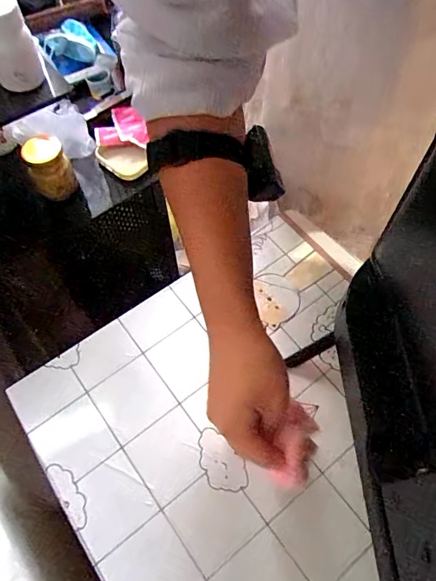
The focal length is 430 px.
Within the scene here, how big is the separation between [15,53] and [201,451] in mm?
415

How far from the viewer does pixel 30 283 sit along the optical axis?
0.76 meters

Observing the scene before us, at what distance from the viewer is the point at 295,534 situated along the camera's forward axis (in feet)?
1.43

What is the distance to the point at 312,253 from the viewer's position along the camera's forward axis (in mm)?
590

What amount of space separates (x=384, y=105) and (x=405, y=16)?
0.304ft

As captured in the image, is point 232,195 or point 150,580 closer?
point 232,195

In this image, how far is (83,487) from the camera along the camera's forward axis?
0.46 metres

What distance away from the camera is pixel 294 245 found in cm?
59.8

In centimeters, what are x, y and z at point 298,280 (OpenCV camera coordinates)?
(10.8, -1.3, 57.4)

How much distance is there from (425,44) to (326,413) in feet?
1.26

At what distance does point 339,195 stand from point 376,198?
0.06 meters

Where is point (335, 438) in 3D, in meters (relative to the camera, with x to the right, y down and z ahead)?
(0.130, 0.164, 0.477)

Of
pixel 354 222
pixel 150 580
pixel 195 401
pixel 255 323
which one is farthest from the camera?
pixel 354 222

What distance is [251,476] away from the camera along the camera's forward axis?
1.506 ft

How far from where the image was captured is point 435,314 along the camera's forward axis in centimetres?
36.8

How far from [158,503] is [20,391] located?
20.9cm

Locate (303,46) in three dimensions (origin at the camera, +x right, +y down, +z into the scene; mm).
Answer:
(100, -285, 498)

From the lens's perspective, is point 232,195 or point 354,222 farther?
point 354,222

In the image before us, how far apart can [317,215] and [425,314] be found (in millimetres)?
356

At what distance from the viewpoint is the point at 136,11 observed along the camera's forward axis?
0.28 metres

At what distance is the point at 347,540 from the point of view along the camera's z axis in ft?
1.42

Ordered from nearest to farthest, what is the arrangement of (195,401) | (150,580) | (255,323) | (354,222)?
(255,323) < (150,580) < (195,401) < (354,222)

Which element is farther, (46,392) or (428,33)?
(46,392)
